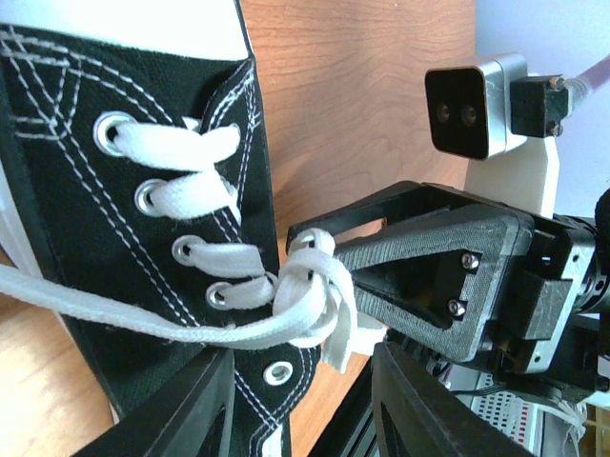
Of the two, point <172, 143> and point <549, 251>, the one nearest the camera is point <172, 143>.
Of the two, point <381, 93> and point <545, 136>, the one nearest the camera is point <545, 136>.
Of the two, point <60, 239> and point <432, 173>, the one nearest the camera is point <60, 239>.
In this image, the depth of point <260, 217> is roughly 5.5 inches.
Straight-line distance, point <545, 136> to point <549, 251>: 1.9 inches.
